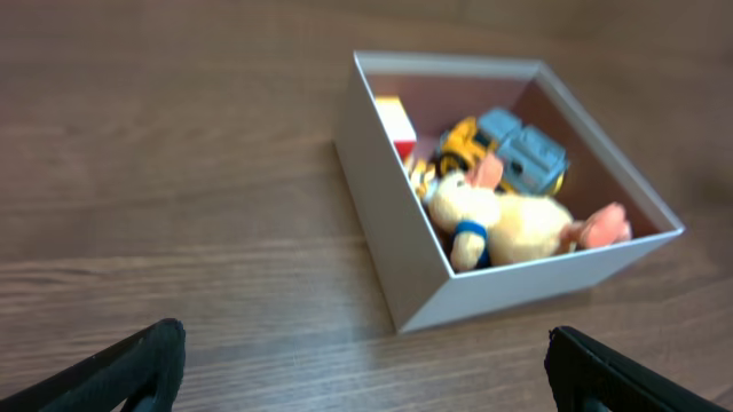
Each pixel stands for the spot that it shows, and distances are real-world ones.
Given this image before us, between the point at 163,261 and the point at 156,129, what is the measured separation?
0.128 m

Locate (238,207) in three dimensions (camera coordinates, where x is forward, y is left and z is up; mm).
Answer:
(288, 100, 0)

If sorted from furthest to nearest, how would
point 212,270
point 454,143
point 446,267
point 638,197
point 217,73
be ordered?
1. point 217,73
2. point 454,143
3. point 638,197
4. point 212,270
5. point 446,267

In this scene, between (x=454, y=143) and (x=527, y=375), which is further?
(x=454, y=143)

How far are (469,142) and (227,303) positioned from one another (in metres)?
0.232

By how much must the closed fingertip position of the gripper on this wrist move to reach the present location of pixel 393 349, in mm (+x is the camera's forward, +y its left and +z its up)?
(156, -18, -62)

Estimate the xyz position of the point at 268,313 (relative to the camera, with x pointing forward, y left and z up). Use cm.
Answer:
(24.6, 6.6, -7.0)

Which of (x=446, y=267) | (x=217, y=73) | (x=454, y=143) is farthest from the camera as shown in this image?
(x=217, y=73)

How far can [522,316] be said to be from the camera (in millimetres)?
290

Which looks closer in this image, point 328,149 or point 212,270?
point 212,270

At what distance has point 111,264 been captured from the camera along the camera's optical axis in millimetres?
240

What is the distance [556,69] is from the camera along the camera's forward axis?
559 millimetres

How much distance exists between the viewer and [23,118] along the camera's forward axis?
0.950 ft

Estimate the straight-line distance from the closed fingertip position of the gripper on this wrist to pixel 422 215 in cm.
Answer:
12.1

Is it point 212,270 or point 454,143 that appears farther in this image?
point 454,143

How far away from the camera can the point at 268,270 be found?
264 mm

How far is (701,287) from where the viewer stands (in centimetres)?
35.7

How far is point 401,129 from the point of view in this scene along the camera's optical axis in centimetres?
30.7

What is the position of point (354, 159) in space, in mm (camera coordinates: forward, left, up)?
(304, 11, 39)

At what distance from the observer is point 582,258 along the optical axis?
0.739 ft

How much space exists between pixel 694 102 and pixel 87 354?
847 mm

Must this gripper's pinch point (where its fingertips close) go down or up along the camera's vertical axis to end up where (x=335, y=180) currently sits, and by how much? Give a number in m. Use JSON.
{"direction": "up", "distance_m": 0.058}

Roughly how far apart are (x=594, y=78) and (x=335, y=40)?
16.11 inches

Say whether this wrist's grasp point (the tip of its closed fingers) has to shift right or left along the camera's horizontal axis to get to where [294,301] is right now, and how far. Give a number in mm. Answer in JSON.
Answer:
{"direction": "left", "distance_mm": 49}

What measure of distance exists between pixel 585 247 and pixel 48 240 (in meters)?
0.341

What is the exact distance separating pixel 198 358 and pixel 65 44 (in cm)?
33.1

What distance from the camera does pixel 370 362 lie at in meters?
0.243
